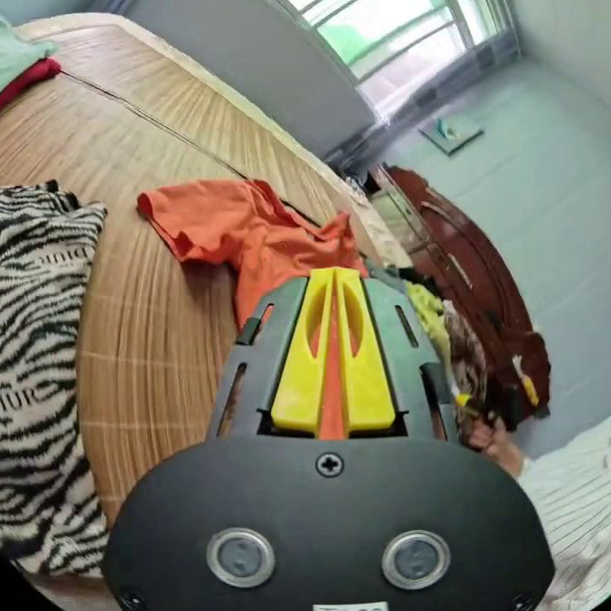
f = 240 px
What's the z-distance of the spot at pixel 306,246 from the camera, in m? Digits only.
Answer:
0.6
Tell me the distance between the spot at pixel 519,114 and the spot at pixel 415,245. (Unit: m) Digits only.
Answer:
1.8
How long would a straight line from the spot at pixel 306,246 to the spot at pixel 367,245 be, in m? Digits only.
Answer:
0.7
